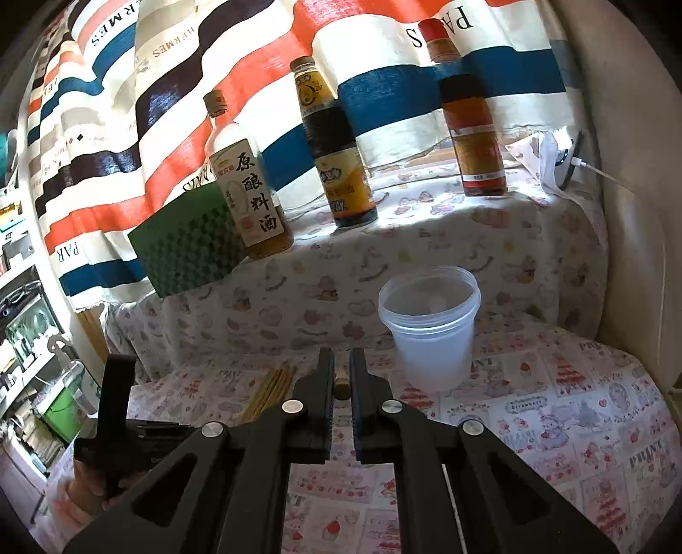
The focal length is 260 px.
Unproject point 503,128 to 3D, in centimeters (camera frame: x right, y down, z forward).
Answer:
(19.9, -19.6, 23.1)

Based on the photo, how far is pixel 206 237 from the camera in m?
0.316

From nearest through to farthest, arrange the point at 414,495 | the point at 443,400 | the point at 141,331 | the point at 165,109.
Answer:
the point at 414,495
the point at 443,400
the point at 165,109
the point at 141,331

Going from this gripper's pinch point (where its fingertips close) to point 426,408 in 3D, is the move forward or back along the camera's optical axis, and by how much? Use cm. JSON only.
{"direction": "forward", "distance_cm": 10.1}

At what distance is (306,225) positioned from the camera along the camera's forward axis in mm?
418

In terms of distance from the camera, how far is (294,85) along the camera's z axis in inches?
10.67

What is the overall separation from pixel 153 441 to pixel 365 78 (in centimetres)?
41.1

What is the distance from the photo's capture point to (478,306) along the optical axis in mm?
202

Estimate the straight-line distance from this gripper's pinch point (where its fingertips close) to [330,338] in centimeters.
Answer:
24.9

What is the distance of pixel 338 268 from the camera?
0.323 meters

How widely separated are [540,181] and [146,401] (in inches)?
29.31

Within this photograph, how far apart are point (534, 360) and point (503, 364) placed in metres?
0.038

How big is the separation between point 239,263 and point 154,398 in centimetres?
33.0

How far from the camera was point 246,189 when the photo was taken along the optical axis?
309mm

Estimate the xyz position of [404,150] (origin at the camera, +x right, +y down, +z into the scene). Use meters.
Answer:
(0.067, -0.146, 0.245)

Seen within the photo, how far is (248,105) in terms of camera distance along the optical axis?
0.936 ft

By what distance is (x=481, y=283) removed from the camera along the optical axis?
0.290 meters

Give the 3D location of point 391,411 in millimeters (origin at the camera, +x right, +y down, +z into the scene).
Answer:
(15, 38, 73)

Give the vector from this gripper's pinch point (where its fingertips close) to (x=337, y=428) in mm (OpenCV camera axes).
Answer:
(-5, 108, 111)

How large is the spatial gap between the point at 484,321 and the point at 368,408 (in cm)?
29.6

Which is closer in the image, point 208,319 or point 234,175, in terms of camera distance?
point 234,175

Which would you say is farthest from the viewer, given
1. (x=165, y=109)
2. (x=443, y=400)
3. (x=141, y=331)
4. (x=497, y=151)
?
(x=141, y=331)

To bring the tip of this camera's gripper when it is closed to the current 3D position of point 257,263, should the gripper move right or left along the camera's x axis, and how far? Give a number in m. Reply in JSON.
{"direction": "left", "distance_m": 0.116}

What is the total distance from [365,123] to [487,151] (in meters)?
0.152

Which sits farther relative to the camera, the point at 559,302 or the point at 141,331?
the point at 141,331

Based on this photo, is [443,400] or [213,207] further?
[213,207]

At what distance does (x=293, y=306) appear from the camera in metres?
0.361
